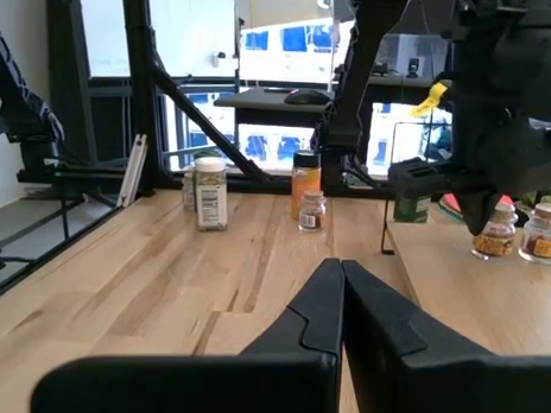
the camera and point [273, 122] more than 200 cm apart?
No
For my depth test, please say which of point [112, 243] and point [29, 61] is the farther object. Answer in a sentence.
Of the pair point [112, 243] and point [29, 61], the one farther out is point [29, 61].
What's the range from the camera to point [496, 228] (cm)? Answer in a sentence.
Along the camera's viewing axis, point [496, 228] is 40.9 cm out.
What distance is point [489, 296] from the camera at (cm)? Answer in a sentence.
Looking through the camera, point [489, 296] is about 34.5 cm away.
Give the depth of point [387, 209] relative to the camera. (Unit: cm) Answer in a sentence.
The camera sees point [387, 209] at a depth of 68.2 cm.
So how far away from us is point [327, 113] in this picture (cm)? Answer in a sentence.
In this image, the depth of point [327, 113] is roughly 70.7 cm.
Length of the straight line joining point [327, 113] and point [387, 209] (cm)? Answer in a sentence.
From point [327, 113] to point [387, 209] it is 20.8 cm.
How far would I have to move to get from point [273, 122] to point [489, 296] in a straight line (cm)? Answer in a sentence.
The distance of point [273, 122] from point [489, 296] is about 83.7 cm.
